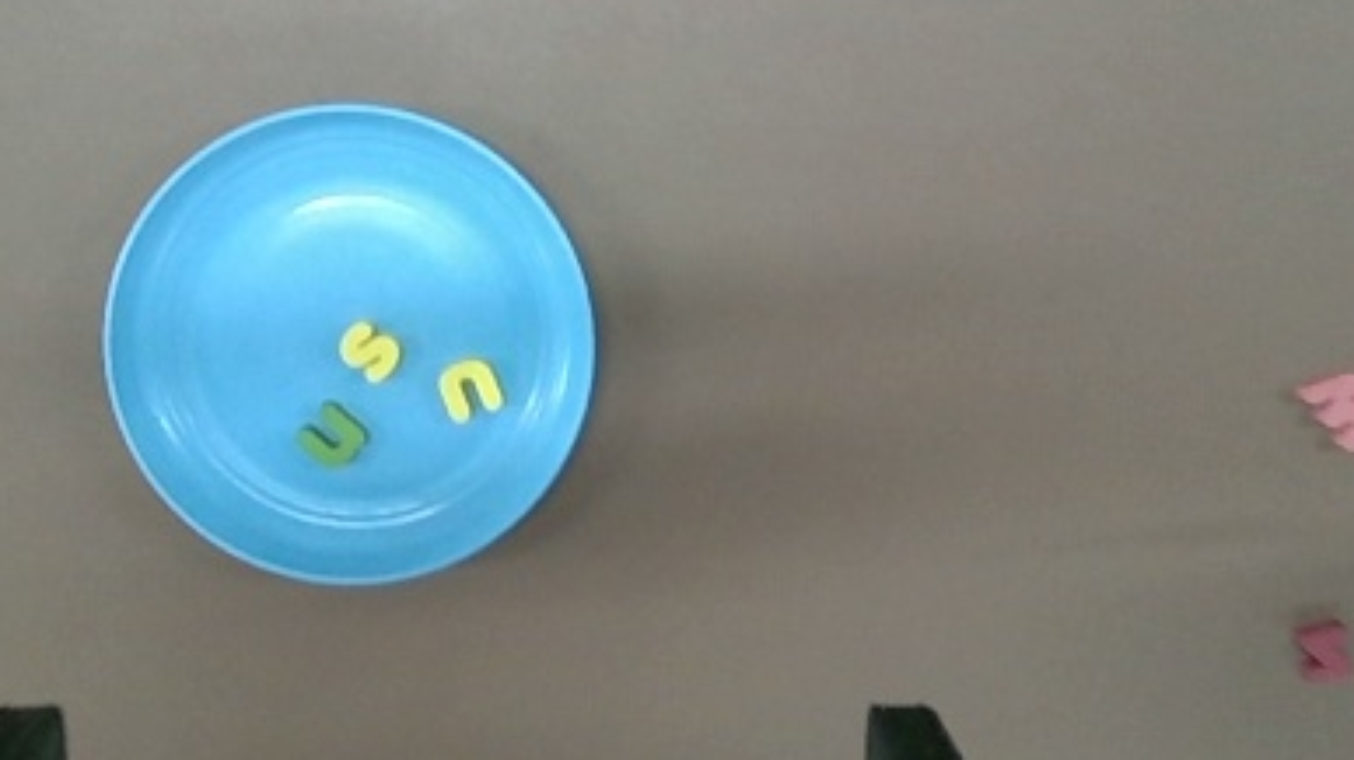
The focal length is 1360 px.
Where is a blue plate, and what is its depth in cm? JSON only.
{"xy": [323, 460], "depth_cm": 57.0}
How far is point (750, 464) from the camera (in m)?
0.585
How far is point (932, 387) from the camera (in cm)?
58.3
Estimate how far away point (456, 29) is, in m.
0.561
